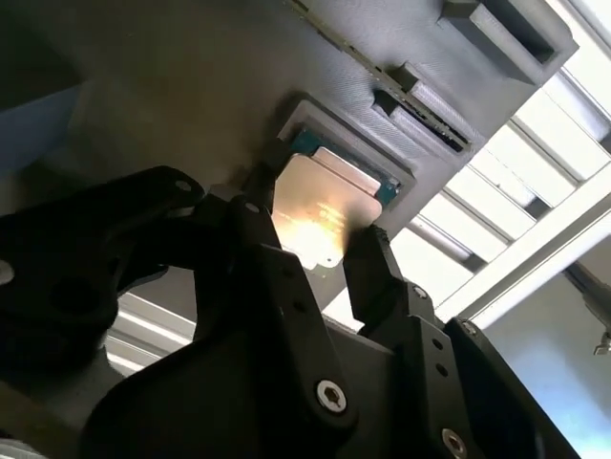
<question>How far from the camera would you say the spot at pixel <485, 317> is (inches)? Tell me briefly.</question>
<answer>Depth: 8.6 inches.</answer>
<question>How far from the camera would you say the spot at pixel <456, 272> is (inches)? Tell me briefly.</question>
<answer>Depth: 8.0 inches.</answer>
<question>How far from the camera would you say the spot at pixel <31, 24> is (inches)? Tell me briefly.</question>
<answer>Depth: 5.2 inches.</answer>
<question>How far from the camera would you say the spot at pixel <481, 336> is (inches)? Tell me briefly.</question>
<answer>Depth: 4.4 inches.</answer>
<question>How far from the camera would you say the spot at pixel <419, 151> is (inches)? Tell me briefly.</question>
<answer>Depth: 6.2 inches.</answer>
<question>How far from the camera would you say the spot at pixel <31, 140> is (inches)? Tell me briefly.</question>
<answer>Depth: 4.9 inches.</answer>
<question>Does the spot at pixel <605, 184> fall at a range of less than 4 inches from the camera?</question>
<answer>nope</answer>
